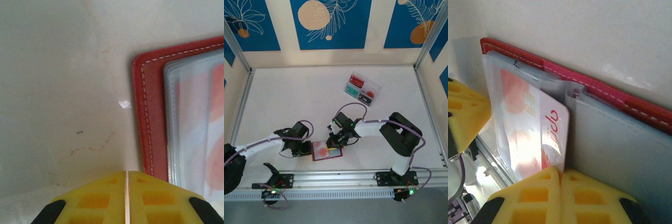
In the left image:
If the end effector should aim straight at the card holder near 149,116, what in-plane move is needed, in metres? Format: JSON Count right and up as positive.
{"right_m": 0.010, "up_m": 0.033}
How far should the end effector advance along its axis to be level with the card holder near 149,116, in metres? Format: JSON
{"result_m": 0.006}
